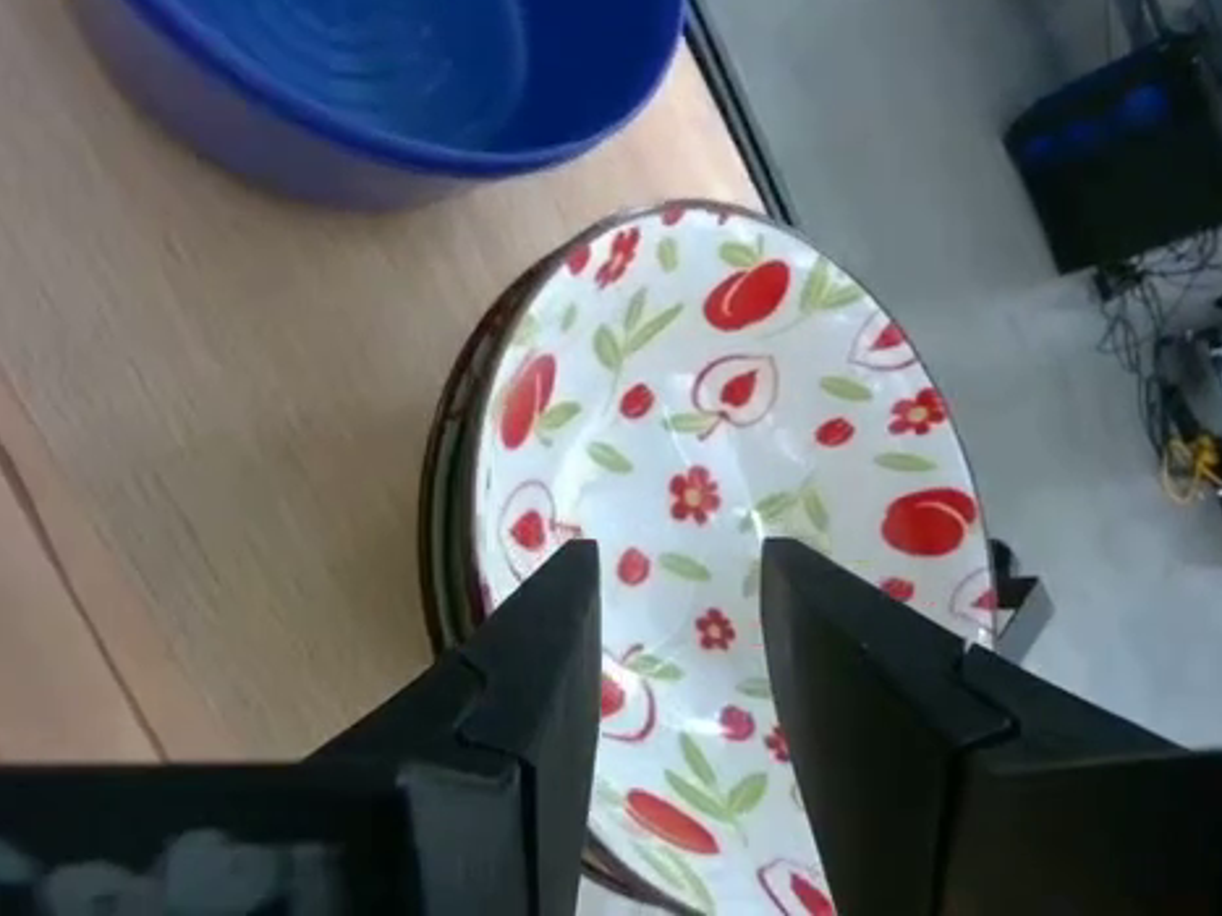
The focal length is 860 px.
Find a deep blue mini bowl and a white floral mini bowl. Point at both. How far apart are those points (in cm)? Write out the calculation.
Deep blue mini bowl: pixel (375, 90), depth ≈ 18.7 cm
White floral mini bowl: pixel (713, 417), depth ≈ 16.3 cm
Offset across the image ≈ 10.2 cm
Depth offset = 18.7 - 16.3 = 2.4 cm
Straight-line distance = √(offset across the image² + depth offset²) = √(10.2² + 2.4²) = 10.5 cm
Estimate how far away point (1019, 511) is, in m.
2.143
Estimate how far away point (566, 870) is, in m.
0.078
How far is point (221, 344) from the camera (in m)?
0.163
